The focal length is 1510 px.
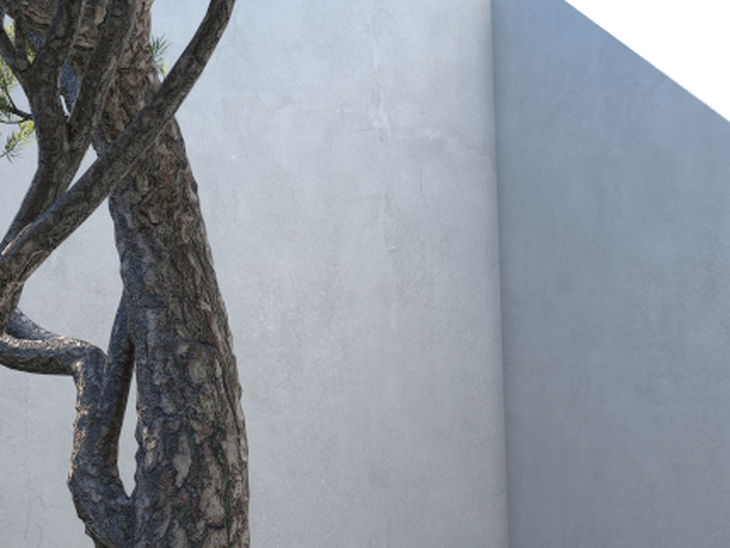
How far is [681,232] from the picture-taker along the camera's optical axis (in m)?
5.39

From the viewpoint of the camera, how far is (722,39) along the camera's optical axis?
5.29m

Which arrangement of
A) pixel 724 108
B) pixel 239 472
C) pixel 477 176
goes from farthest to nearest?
1. pixel 477 176
2. pixel 724 108
3. pixel 239 472

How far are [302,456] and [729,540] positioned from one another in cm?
148

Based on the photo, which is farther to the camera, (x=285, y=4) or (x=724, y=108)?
(x=285, y=4)

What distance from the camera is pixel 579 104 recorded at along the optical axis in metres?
5.81

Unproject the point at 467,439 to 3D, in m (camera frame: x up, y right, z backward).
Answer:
(-0.65, 0.39, -5.93)

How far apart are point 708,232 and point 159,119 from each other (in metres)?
4.20

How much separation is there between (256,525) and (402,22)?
2032 mm

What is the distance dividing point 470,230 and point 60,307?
71.7 inches

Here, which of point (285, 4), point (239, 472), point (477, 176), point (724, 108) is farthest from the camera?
point (477, 176)

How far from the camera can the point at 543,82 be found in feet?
19.6

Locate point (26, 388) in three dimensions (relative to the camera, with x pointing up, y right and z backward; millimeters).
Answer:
(-374, -1106, -4838)

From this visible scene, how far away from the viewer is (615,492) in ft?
18.3

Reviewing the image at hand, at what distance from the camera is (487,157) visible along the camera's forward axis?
6.14 m

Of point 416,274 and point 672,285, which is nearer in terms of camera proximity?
point 672,285

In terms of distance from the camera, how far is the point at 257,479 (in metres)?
5.34

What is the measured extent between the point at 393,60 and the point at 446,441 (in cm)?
148

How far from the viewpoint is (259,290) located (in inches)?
214

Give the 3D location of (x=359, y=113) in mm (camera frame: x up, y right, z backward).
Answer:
(606, -24, -5780)

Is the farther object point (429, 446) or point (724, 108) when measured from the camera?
point (429, 446)

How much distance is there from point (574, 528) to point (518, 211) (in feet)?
4.10

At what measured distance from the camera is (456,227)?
6.01 m
